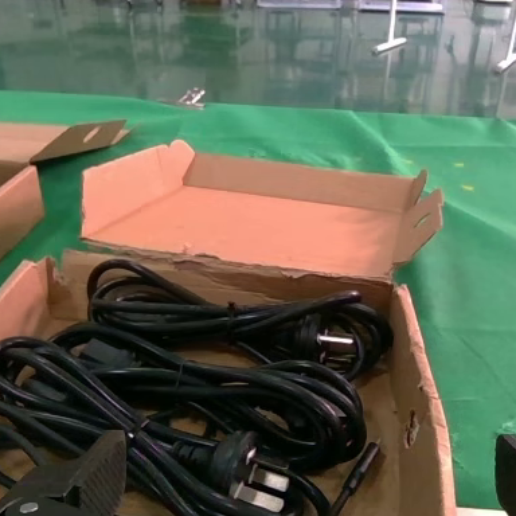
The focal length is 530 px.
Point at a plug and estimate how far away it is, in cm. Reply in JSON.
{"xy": [227, 466], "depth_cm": 23.3}
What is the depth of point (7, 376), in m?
0.278
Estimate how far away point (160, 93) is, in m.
2.943
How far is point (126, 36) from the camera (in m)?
3.891
